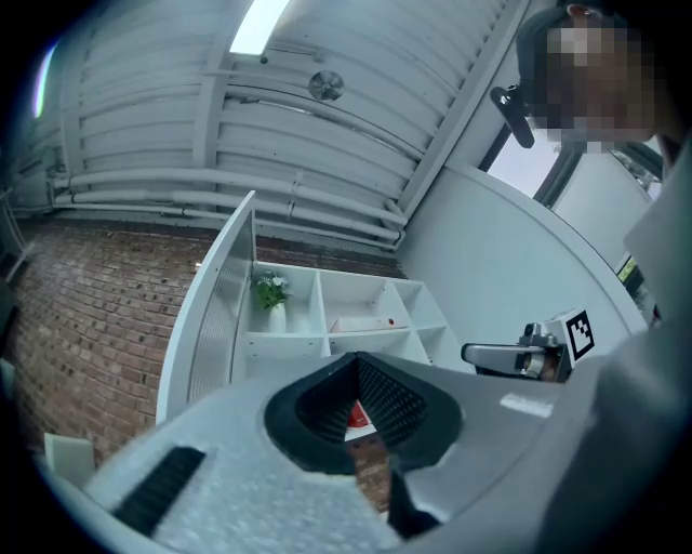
For the door at [212, 313] and the surface at [447, 372], whose distance to the camera is larger? Tell me briefly.
The door at [212, 313], I'd say.

Depth of the surface at [382, 226] from the viewer? Tell me briefly.
1.639m from the camera.

depth of the surface at [205, 305]
Tell me briefly.
0.211m.

Answer this for the image: the surface at [500, 250] closer to the camera than the surface at [359, 219]? Reply YES or NO.
YES.

Checking: how far is the door at [212, 313] from the surface at [500, 250]? Tell me briefly.
1.378m or so.

